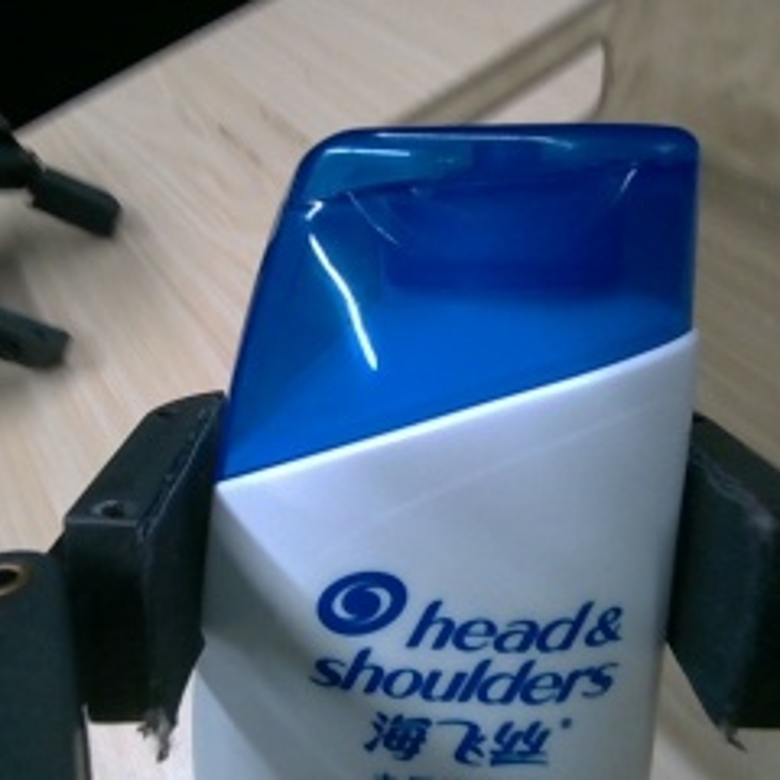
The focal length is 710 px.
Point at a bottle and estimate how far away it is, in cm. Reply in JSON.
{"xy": [476, 472], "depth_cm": 7.3}
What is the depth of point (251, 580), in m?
0.08
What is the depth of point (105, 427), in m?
0.28
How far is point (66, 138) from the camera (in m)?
0.42
